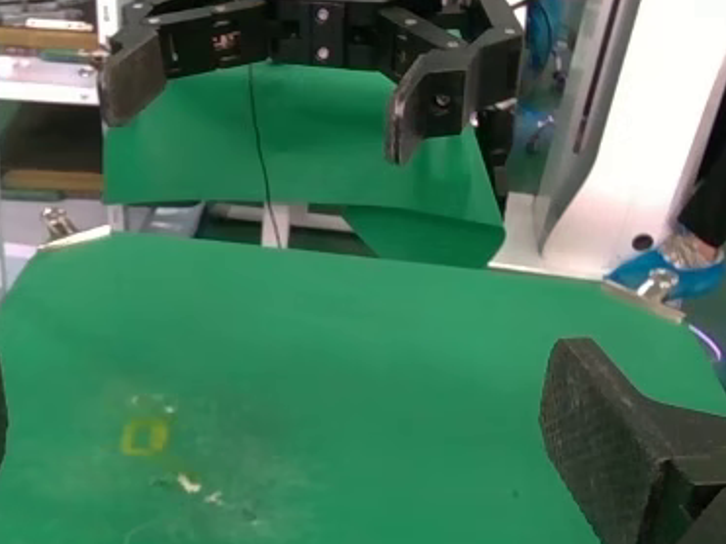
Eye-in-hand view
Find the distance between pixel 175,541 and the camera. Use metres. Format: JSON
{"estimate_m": 0.510}
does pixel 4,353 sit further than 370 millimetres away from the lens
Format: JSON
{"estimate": true}
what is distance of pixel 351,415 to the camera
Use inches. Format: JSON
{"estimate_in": 25.2}
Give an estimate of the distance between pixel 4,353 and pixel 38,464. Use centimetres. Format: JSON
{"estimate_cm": 12.9}
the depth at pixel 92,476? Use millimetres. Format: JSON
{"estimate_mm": 543}
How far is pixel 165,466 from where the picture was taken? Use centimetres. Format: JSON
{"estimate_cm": 56.2}
